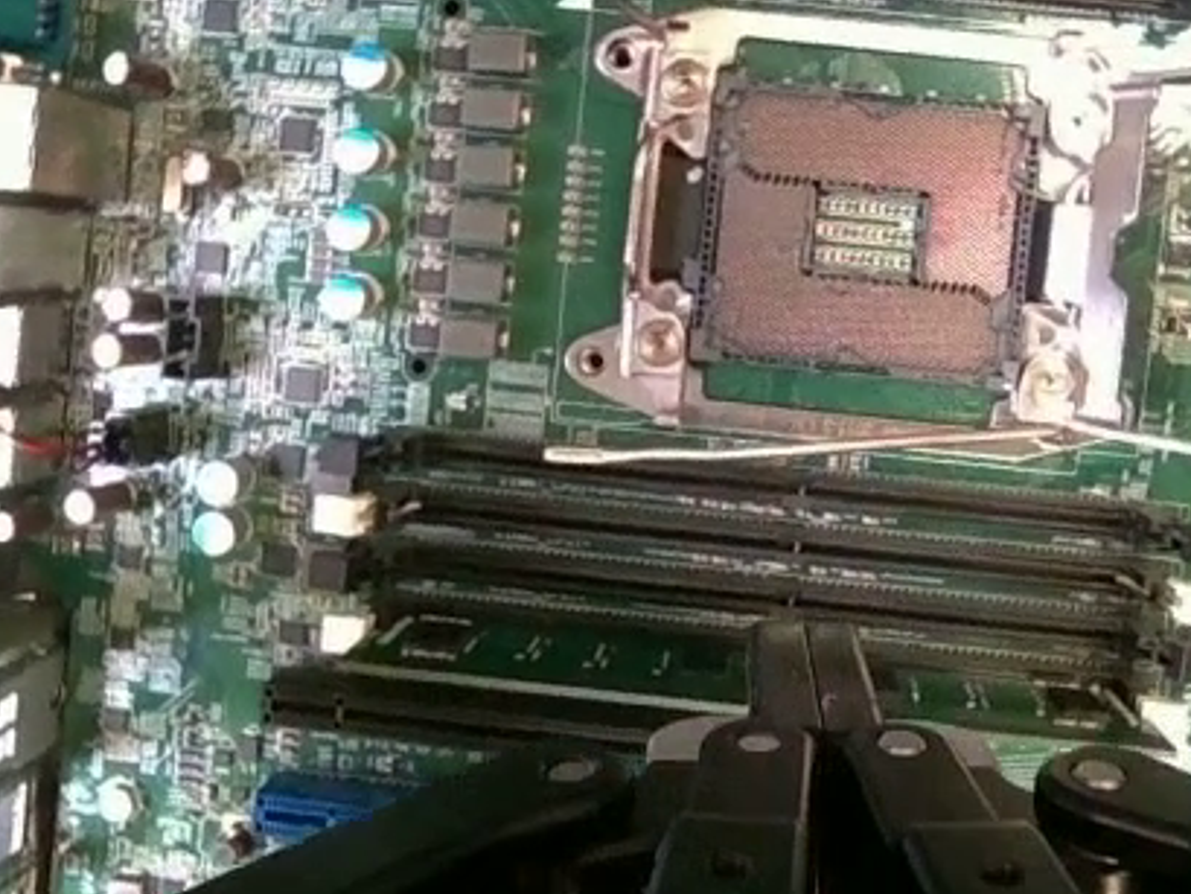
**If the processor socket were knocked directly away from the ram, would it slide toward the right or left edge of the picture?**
right

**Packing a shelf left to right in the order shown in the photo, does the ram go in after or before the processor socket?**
before

